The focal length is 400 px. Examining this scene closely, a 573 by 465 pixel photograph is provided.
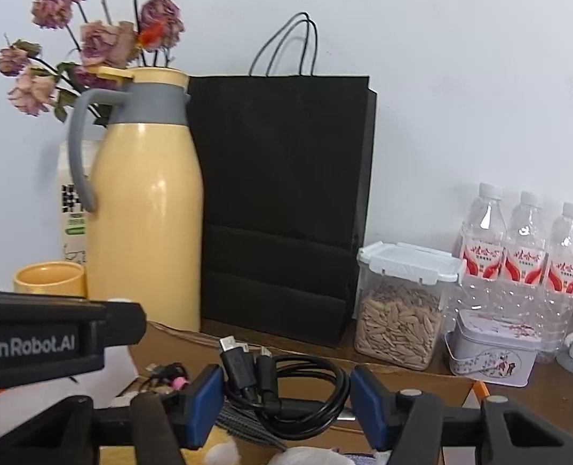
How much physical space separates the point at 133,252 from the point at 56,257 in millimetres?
512

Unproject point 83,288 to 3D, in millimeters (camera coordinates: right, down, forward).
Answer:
(-239, 60, 421)

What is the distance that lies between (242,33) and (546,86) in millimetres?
460

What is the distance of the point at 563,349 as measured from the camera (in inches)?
18.05

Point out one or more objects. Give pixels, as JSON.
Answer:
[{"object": "coiled black USB cable", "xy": [287, 391]}]

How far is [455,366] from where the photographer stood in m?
0.41

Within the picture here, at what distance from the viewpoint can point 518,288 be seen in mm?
452

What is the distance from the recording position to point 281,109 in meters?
0.47

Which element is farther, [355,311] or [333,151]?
[355,311]

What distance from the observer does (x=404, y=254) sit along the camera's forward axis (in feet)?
1.51

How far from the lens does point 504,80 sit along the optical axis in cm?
46.7

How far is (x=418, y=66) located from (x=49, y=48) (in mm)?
757

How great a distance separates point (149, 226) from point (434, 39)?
45.1cm

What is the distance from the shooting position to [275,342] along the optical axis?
18.78 inches

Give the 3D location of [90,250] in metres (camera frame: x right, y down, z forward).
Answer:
(-0.215, 0.015, 0.400)

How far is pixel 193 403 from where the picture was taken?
0.09 m

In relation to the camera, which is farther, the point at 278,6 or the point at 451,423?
the point at 278,6

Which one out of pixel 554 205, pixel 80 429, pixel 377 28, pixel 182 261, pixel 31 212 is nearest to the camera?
pixel 80 429
